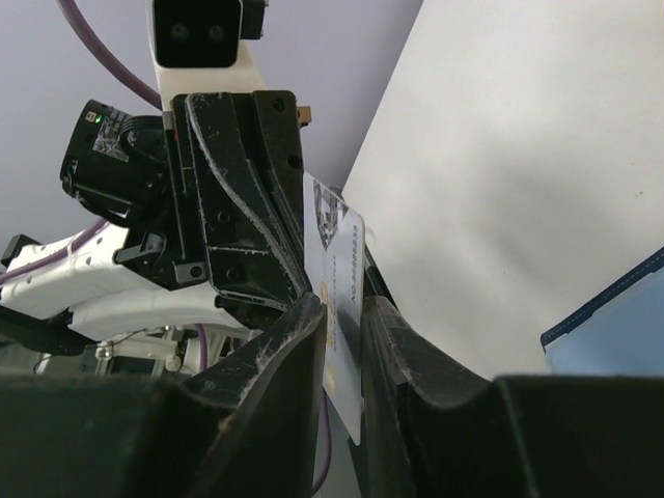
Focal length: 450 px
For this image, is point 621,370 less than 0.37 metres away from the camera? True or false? True.
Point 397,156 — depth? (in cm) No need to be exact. 54 centimetres.
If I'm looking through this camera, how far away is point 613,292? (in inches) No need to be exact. 9 inches.
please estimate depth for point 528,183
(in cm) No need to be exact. 31 centimetres.
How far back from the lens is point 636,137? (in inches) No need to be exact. 9 inches.
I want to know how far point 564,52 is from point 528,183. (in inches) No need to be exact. 4 inches.
